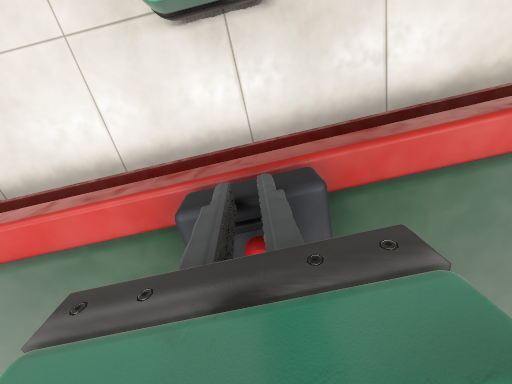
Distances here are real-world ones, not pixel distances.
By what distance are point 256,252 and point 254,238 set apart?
0.013 meters

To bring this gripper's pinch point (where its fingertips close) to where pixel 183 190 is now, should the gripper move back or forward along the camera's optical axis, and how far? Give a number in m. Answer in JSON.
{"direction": "forward", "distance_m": 0.061}

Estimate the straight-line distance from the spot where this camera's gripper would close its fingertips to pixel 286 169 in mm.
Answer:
73

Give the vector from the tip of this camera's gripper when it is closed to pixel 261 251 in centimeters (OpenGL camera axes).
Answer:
(1.2, -4.7, -0.5)

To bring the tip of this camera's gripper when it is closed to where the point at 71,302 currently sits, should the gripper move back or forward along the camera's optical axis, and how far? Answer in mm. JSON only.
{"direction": "back", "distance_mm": 112}

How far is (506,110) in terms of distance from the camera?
232mm

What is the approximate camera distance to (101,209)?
0.251m

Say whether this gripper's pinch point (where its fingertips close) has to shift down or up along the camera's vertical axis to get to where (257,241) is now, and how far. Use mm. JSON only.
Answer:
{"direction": "down", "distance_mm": 40}

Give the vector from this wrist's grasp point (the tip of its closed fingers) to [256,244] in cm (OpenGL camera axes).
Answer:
(0.8, -4.2, -0.7)

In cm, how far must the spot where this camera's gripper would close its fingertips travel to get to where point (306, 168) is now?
6.8

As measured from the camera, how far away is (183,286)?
0.227 feet

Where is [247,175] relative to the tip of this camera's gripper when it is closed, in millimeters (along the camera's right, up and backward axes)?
(-1, 18, -58)

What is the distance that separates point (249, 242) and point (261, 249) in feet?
0.046

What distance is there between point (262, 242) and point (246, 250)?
0.015 metres

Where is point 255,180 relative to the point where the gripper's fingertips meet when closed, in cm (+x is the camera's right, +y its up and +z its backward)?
(0.7, 1.1, -3.5)

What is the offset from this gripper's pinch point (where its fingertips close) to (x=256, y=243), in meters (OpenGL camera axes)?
(0.008, -0.041, -0.008)

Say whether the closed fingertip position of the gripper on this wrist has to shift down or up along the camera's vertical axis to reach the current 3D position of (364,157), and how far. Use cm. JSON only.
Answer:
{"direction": "up", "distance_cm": 3.6}

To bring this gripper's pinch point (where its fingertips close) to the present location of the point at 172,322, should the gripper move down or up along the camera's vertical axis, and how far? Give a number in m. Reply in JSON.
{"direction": "down", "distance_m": 0.032}

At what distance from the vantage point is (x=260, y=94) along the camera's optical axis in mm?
992

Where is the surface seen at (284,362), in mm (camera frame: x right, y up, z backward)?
(5, -31, -43)
